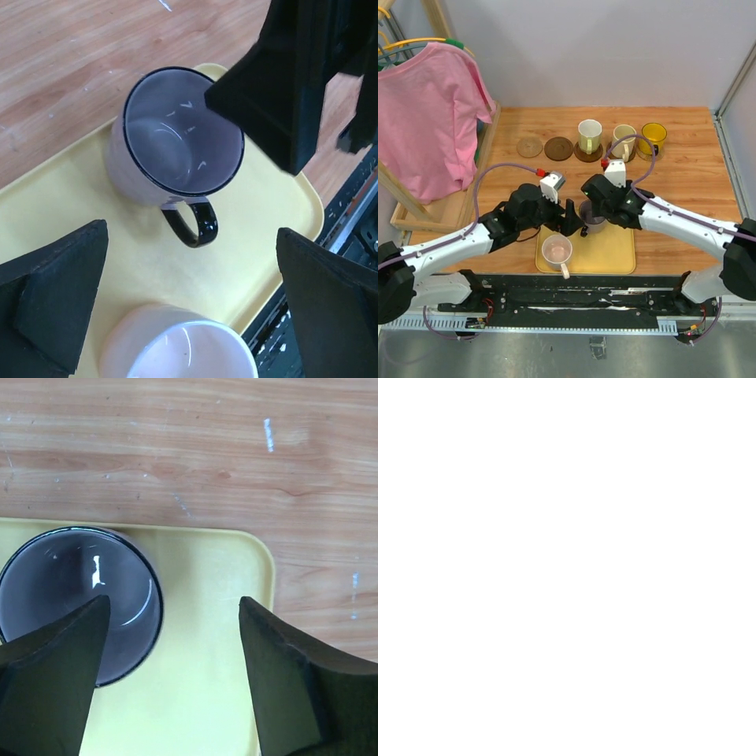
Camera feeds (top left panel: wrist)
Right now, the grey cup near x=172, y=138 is 0.144 m from the gripper tips.
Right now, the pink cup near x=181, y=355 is 0.159 m from the gripper tips.
